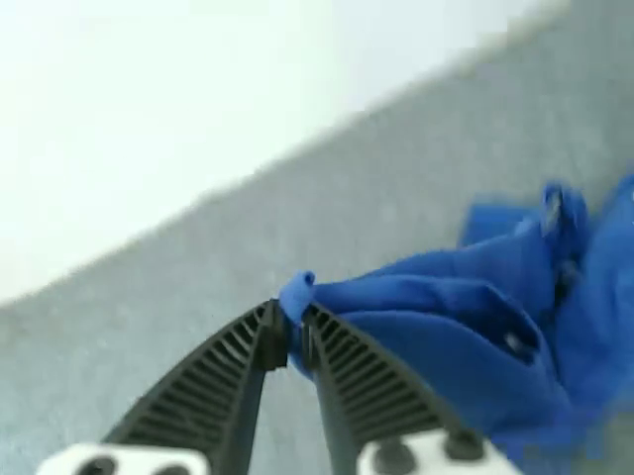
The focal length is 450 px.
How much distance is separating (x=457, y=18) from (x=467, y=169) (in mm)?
167

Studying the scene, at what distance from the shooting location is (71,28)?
0.357 metres

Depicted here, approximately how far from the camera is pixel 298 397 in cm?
36.5

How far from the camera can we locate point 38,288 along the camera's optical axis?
21.80 inches

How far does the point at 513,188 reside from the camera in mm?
400

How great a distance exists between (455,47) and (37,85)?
41.1 cm

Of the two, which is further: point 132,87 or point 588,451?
point 132,87

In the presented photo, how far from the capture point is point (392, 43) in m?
0.464

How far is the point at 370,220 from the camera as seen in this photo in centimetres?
43.7

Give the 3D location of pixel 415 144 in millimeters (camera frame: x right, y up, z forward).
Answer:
(104, 97, 466)

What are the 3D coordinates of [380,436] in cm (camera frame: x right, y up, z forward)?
(1.2, -3.6, 8.2)

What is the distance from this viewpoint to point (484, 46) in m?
0.496

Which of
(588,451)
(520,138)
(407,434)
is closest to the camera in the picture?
(407,434)

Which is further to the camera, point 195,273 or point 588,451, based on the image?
point 195,273

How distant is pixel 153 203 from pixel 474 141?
354mm

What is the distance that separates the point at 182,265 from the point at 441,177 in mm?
288

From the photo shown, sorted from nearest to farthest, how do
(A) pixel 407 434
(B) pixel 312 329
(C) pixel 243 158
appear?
1. (A) pixel 407 434
2. (B) pixel 312 329
3. (C) pixel 243 158

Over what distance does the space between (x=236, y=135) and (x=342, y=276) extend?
0.643 ft

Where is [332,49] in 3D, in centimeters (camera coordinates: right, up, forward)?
(1.7, 18.8, 44.8)

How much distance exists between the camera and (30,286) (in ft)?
1.799

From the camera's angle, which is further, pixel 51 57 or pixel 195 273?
pixel 195 273

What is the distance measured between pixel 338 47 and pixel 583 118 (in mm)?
240

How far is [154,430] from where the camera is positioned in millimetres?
82
